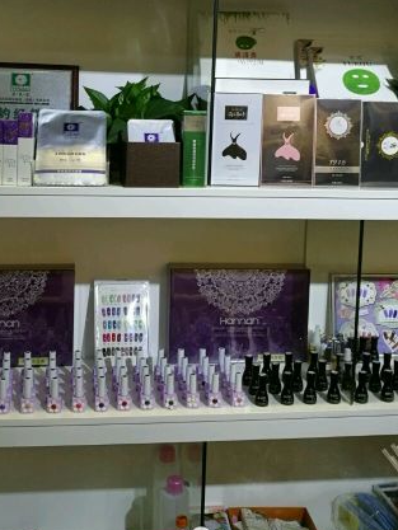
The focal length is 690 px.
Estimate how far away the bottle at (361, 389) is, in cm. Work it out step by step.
Edges: (361, 370), (361, 404)
Physical size ≈ 8.3 cm
Apparent size = 404 - 370 = 34 px
Depth = focal length · physical size / apparent size = 690 · 8.3 / 34 = 168.4 cm
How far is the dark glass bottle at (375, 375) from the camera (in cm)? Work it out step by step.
Edges: (375, 360), (374, 394)
Physical size ≈ 7.8 cm
Apparent size = √((375 - 374)² + (394 - 360)²) = 34 px
Depth = focal length · physical size / apparent size = 690 · 7.8 / 34 = 158.3 cm
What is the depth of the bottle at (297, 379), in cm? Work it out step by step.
Edges: (298, 360), (298, 394)
Physical size ≈ 8.4 cm
Apparent size = 394 - 360 = 34 px
Depth = focal length · physical size / apparent size = 690 · 8.4 / 34 = 170.5 cm
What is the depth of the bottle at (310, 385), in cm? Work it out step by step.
Edges: (309, 370), (309, 404)
Physical size ≈ 7.9 cm
Apparent size = 404 - 370 = 34 px
Depth = focal length · physical size / apparent size = 690 · 7.9 / 34 = 160.3 cm
